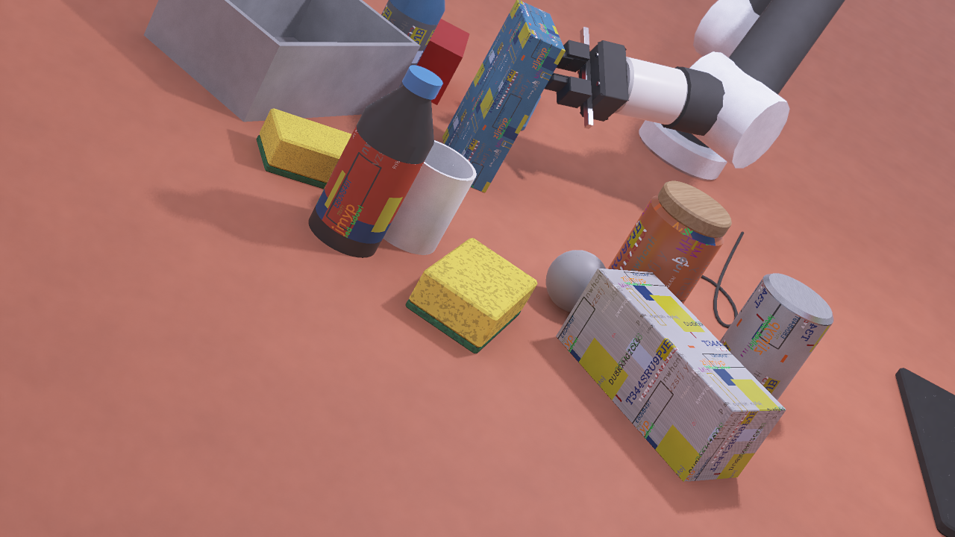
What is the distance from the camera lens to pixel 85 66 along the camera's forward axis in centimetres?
128.6

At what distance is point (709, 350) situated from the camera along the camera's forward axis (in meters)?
1.223

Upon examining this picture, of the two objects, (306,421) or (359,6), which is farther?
(359,6)

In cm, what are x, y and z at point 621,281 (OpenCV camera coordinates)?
(12.3, 1.1, 125.6)

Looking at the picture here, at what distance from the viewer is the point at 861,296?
177.2 cm

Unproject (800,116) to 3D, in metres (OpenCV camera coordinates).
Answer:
(0.517, -0.243, 2.365)

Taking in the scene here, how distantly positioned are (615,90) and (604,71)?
0.89 inches

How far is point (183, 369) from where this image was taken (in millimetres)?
981

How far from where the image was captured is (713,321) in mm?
1488

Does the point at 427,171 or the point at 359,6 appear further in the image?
the point at 359,6

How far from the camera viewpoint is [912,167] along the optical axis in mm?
2444

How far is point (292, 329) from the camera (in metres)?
1.089

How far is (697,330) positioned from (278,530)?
48.1cm

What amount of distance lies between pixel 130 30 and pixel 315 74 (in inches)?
7.12

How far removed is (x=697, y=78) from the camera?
1.565m

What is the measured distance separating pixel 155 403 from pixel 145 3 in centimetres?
64.6

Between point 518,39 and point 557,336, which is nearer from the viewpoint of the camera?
point 557,336
